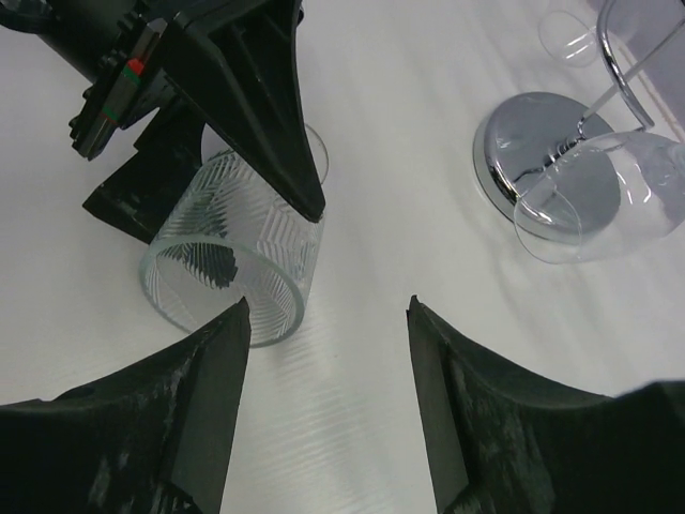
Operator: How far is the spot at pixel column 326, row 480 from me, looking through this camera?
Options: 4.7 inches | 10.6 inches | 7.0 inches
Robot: 10.6 inches
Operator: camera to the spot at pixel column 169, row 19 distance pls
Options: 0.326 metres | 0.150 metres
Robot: 0.150 metres
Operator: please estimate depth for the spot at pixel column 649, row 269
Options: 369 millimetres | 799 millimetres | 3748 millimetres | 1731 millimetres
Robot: 369 millimetres
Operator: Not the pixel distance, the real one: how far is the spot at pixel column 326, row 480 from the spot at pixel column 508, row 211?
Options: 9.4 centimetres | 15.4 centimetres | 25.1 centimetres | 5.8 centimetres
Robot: 25.1 centimetres
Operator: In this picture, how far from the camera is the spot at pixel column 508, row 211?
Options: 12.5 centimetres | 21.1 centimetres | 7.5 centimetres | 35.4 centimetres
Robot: 35.4 centimetres
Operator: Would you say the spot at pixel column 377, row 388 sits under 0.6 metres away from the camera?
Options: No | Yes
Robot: Yes
